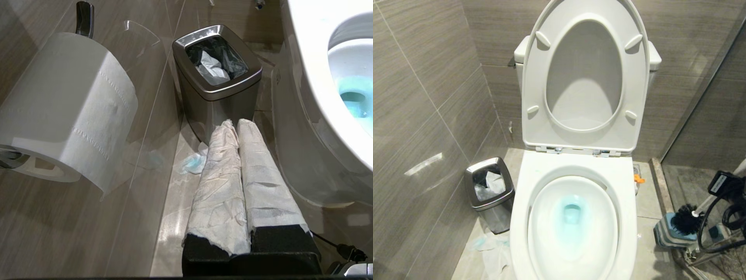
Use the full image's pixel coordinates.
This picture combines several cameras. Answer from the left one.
Depth check: which is nearer the camera, the bin @ <216, 77> or point <74, 252>? point <74, 252>
For this image, determine the depth of point <248, 20>. 99.7 cm
Need the farther of point <348, 139> and point <332, 242> from the camera. point <332, 242>
What's the depth to point <54, 224>? 33.3 cm
Let me know the depth of point <179, 12>. 74.4 cm
